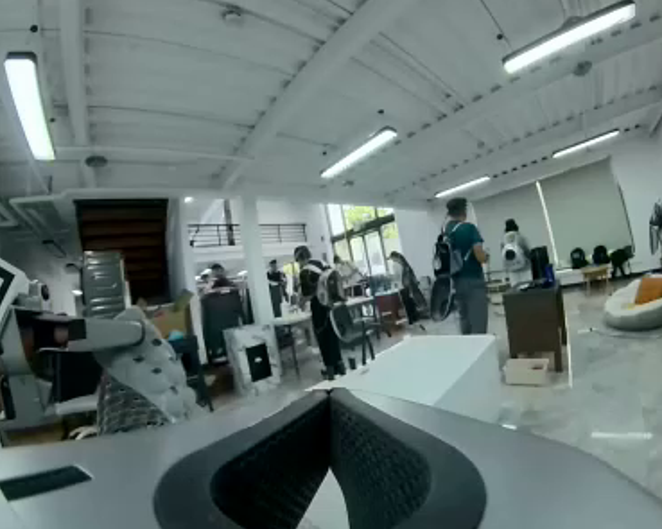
Compare the depth of the point at (261, 128) and the point at (212, 26); which is closer to the camera?
point at (212, 26)
the point at (558, 101) further from lens than the point at (183, 69)
(yes/no)
Yes
how much deeper in the frame is the point at (422, 86) than the point at (313, 94)
I need it in metres.
0.32
Check: the point at (293, 97) nearer than 4 metres to camera? (yes/no)
Yes
Measure the straight-line distance from the point at (261, 128) to the point at (293, 97). I need it in metres.
0.59
How far is the point at (422, 86) away from the point at (558, 101) (metres)?
2.21
